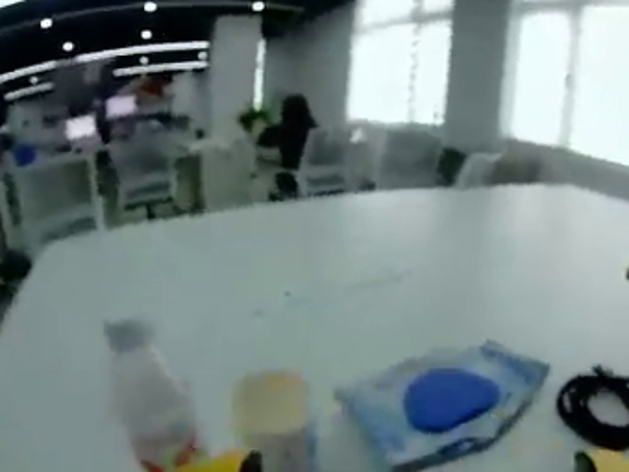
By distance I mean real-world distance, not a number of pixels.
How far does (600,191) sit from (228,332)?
258.1 centimetres

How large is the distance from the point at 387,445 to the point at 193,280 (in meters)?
0.477

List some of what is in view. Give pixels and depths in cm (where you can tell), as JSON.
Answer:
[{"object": "pale cup", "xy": [274, 421], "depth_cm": 24.7}, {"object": "blue disc", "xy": [443, 402], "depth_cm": 34.0}, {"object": "coiled black cable", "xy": [600, 406]}, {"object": "white table", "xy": [419, 263], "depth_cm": 71.7}, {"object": "clear bottle", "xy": [150, 402]}]

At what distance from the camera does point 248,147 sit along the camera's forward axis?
3229 millimetres

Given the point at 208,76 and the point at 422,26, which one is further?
the point at 208,76

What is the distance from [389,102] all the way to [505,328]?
12.789 ft

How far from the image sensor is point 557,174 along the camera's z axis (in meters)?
2.402

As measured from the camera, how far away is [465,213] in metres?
1.091

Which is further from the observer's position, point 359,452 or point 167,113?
point 167,113

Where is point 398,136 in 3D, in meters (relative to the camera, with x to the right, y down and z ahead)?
(0.561, -0.708, 2.655)

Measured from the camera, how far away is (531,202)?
1292 mm

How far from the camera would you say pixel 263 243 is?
33.13 inches

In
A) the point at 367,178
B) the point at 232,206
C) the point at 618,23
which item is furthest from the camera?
the point at 232,206

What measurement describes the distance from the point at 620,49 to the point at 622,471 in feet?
9.320

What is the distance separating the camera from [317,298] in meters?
0.590

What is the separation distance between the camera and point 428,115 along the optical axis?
3.499 metres

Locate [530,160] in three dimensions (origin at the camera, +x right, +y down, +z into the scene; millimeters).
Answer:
(1576, -621, 2603)

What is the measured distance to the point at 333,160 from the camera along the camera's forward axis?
297.8 centimetres
